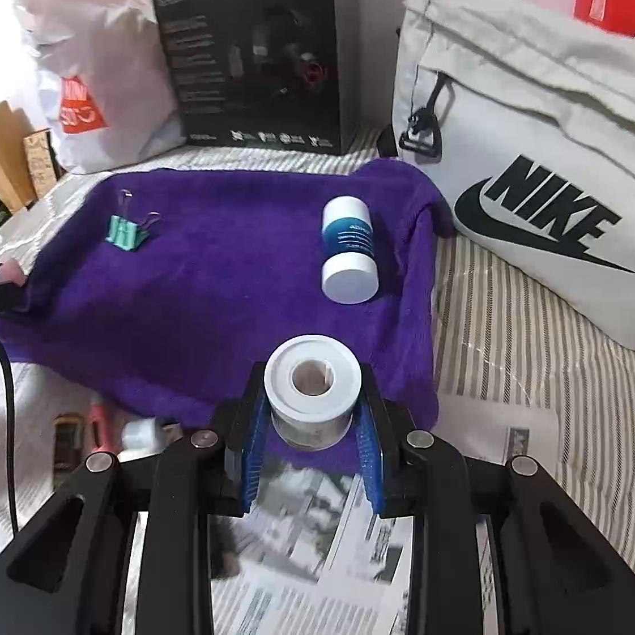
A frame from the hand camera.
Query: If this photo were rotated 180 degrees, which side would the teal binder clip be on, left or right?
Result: Right
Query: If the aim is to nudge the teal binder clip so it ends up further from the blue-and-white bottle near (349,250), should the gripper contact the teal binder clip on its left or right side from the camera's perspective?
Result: Right
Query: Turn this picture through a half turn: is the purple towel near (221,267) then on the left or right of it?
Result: Right
